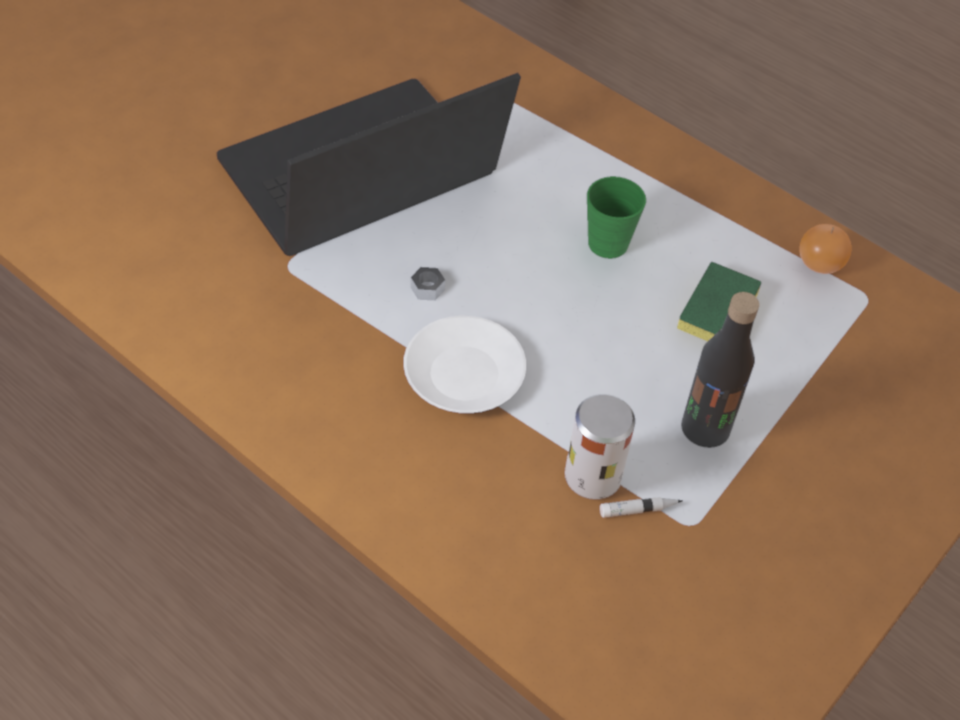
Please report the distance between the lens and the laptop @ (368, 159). 1.62 m
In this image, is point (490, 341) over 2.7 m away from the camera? Nope
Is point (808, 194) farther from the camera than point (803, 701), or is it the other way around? Point (808, 194)
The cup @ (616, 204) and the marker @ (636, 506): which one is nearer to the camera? The marker
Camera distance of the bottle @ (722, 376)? 1.45 m
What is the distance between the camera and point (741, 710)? 1.36 m
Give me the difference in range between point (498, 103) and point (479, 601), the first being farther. 0.25 m
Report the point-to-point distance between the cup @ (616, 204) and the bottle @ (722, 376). 0.37 m
